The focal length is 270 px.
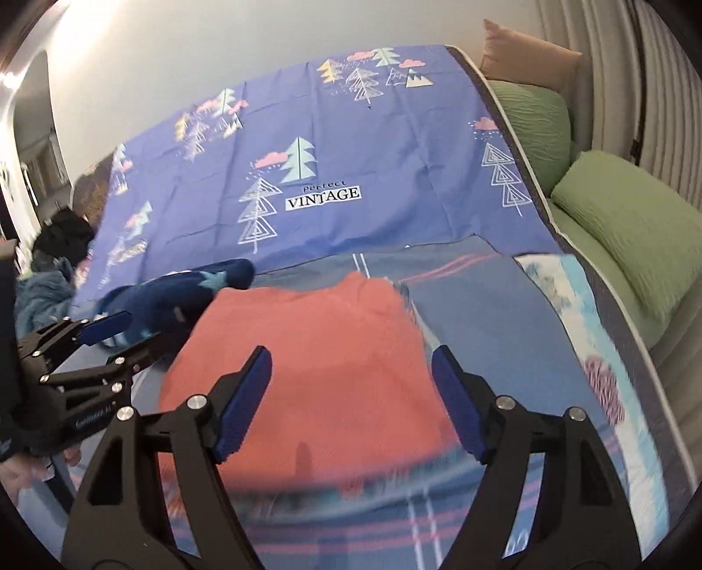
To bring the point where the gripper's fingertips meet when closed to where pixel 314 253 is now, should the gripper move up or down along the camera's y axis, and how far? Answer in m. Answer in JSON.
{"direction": "up", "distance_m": 0.084}

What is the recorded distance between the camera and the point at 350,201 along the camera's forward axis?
560mm

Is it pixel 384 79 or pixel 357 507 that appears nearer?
pixel 357 507

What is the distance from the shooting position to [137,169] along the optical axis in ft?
2.50

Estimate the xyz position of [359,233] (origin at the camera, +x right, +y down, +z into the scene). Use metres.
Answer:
(0.016, -0.090, 0.525)

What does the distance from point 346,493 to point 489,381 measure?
0.558 ft

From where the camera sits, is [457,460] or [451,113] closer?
[457,460]

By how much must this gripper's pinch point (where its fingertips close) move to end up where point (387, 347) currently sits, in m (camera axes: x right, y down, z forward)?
(0.021, 0.007, 0.039)

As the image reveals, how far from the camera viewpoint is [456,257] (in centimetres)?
41.3

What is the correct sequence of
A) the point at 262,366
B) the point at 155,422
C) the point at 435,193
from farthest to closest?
1. the point at 435,193
2. the point at 262,366
3. the point at 155,422

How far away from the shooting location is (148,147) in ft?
2.53

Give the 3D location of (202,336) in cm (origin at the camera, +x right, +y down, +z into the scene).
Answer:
(-13.6, 5.2, 21.6)

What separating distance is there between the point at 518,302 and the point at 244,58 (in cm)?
115.8

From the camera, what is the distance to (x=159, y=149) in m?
0.76

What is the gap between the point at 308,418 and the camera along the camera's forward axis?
13.8cm

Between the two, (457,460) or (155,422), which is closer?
(155,422)

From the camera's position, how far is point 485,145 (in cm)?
58.7

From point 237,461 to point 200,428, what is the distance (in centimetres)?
7.8

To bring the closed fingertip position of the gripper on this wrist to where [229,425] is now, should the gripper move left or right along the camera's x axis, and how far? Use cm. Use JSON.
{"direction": "left", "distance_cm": 3.9}

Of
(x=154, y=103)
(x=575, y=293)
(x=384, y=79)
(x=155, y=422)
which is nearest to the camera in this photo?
(x=155, y=422)

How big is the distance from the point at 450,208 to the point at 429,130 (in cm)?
24.8

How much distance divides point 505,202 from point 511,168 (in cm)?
12.0

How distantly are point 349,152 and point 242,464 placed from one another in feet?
2.16

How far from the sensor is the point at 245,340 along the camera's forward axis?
206mm

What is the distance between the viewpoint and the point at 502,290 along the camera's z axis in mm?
318

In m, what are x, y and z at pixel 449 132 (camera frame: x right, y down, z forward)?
(0.259, -0.388, 0.605)

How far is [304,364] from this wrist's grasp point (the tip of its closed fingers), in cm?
5.9
